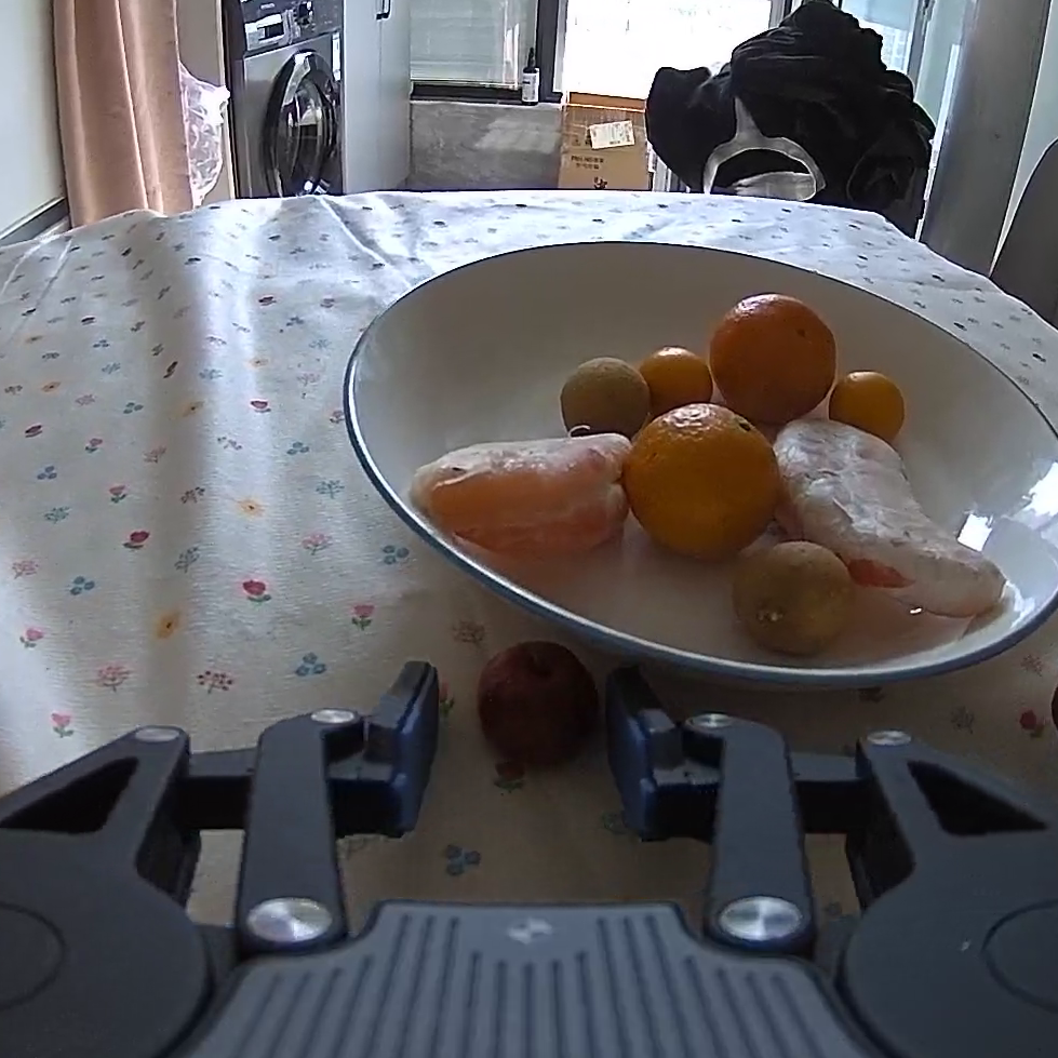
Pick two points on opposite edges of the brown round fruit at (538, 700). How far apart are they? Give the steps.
Actual size: about 2.5 cm
Edge pixels: (538, 642), (538, 766)
Size in pixels = 766 - 642 = 124 px
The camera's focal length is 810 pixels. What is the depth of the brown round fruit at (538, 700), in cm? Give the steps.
Depth = focal length * actual size / size in pixels = 810 * 2.5 / 124 = 16.3 cm
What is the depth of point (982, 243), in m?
1.099
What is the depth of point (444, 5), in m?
2.395
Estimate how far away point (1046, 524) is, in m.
0.176
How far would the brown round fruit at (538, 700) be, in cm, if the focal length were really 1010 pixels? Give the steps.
Depth = focal length * actual size / size in pixels = 1010 * 2.5 / 124 = 20.4 cm
